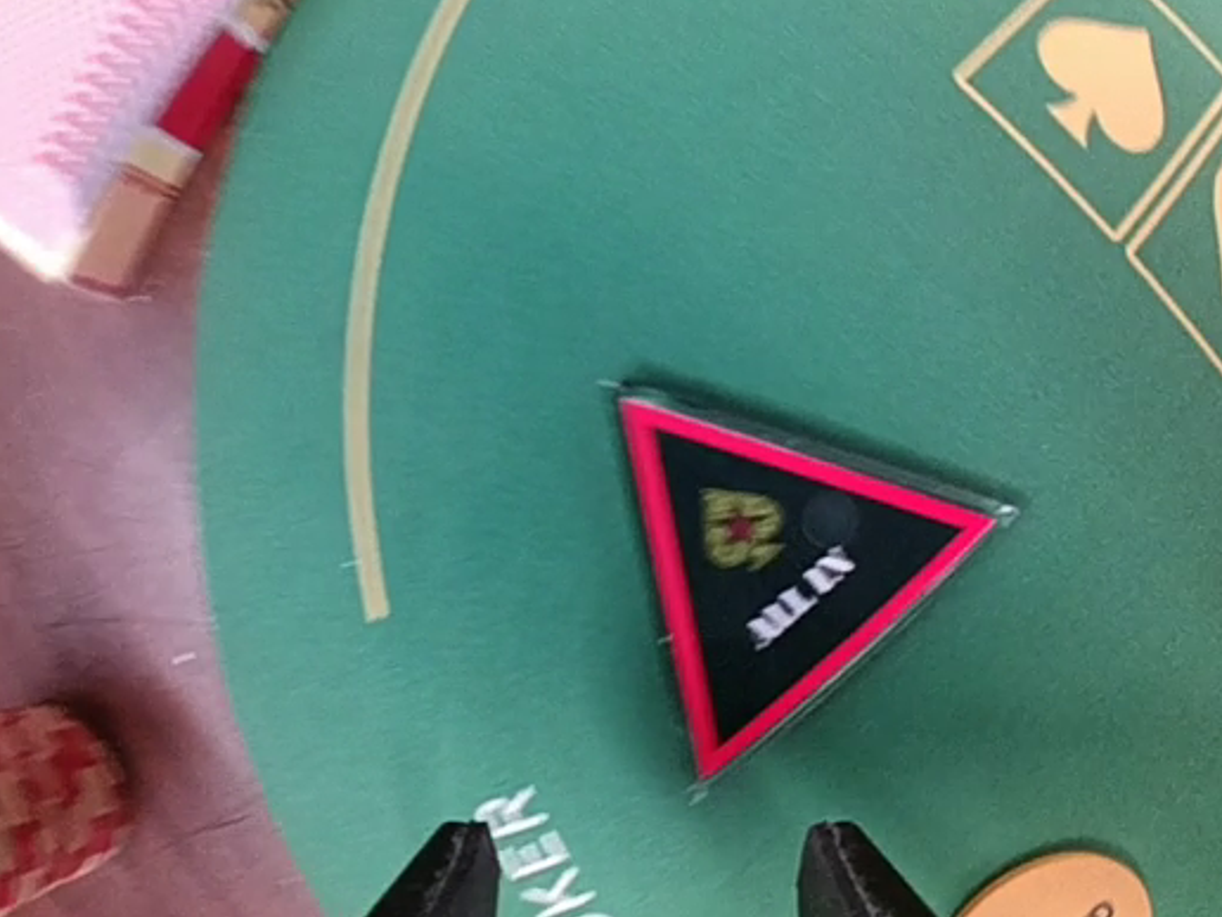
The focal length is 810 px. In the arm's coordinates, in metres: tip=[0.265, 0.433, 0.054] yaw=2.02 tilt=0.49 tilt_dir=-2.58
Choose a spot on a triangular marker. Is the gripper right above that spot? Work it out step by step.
Triangular marker: at (794, 548)
Where the gripper would land: (660, 771)
Offset right in the image ≈ 0.023 m
Offset up in the image ≈ 0.039 m
Image right, in the arm's axes = (cos(yaw), sin(yaw)) = (cos(2.02), sin(2.02)) = (-0.434, 0.901)
Image up, in the arm's axes = (-sin(yaw), cos(yaw)) = (-0.901, -0.434)
Move = offset right × image right + offset up × image up = 0.023 × (-0.434, 0.901) + 0.039 × (-0.901, -0.434) = (-0.045, 0.004) m
Goal = tip + move = (0.265, 0.433) + (-0.045, 0.004) = (0.220, 0.437) m
Length of the move = √((-0.045)² + 0.004²) = 0.045 m
Lined up (within 0.02 m)? 0.045 ≥ 0.02, so no
